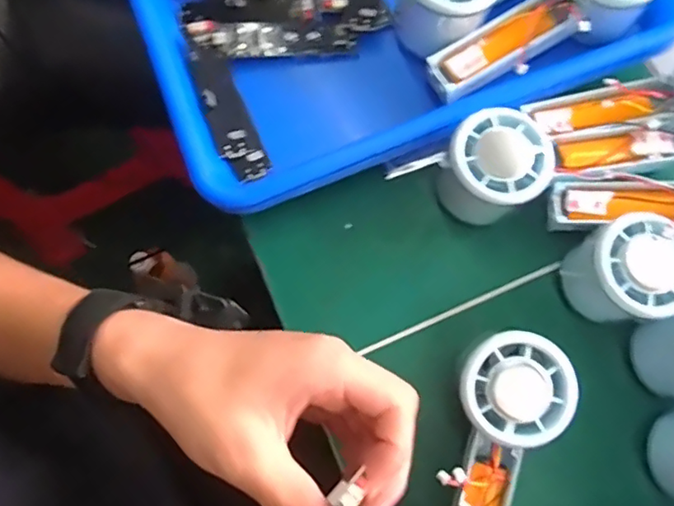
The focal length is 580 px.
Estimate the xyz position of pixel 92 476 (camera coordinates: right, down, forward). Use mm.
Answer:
(-132, 121, 328)

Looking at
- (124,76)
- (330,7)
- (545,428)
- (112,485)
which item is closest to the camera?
(545,428)

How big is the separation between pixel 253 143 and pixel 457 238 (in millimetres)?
147

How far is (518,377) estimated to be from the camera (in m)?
0.298

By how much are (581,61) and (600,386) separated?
0.203 meters

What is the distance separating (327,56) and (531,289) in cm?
20.5

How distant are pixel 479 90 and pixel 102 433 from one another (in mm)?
295

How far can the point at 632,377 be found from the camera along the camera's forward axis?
347 mm

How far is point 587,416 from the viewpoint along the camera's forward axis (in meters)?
0.356

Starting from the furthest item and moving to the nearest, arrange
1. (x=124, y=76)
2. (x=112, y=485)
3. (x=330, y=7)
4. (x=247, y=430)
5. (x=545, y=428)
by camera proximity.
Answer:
(x=124, y=76), (x=330, y=7), (x=112, y=485), (x=545, y=428), (x=247, y=430)

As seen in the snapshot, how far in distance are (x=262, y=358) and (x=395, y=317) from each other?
5.28 inches

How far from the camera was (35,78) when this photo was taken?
56.5cm

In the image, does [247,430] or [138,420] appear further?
[138,420]

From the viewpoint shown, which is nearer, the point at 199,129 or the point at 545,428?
the point at 545,428

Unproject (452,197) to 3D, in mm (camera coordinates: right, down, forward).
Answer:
(77, -37, 377)

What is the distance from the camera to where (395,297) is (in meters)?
0.371

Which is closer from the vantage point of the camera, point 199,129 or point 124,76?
point 199,129

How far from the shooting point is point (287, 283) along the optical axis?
0.370 metres

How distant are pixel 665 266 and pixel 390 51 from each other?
8.58 inches

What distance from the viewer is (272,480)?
242 mm

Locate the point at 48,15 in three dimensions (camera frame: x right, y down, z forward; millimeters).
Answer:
(-263, -218, 533)

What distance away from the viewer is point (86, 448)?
0.330m

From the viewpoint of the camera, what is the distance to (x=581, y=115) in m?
0.347
